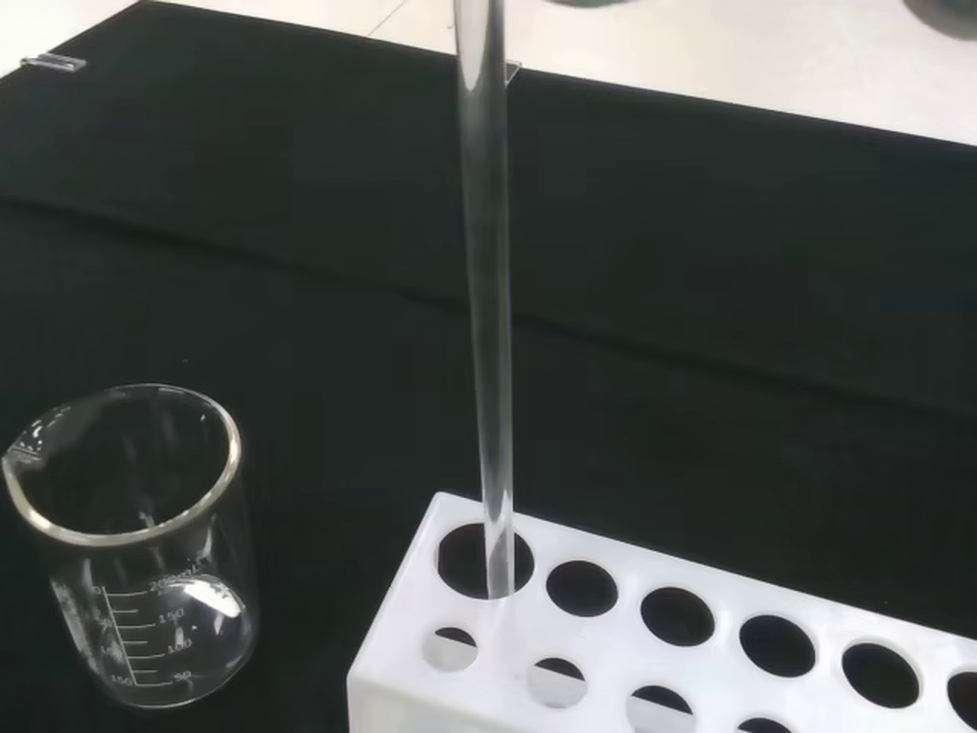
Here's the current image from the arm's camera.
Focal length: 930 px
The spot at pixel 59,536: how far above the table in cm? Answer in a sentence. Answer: It's 9.4 cm up.
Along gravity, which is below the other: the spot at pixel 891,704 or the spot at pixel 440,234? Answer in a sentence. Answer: It's the spot at pixel 440,234.
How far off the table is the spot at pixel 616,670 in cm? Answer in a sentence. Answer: It's 8.6 cm up.
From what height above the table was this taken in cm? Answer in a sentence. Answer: It's 31.3 cm up.
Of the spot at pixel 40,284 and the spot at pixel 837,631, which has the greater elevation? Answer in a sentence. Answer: The spot at pixel 837,631 is higher.
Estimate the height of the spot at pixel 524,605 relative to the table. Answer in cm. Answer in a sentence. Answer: It's 8.6 cm up.
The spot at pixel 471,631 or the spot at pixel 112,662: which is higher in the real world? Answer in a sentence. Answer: It's the spot at pixel 471,631.
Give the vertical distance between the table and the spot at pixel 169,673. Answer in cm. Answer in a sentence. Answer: Its height is 1.9 cm.
